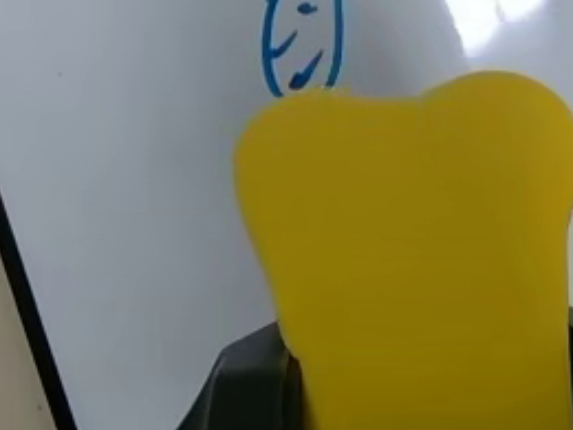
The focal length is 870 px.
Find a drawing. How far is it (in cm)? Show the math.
Location: (303, 20)
Opposite edges: (263, 25), (342, 25)
Apparent span = 342 - 263 = 79 px
True span ≈ 1.7 cm
Distance from the camera = focal length · true span / apparent span = 870 · 1.7 / 79 = 18.7 cm
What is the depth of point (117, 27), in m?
0.191
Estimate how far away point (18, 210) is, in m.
0.195
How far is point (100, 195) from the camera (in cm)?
19.2
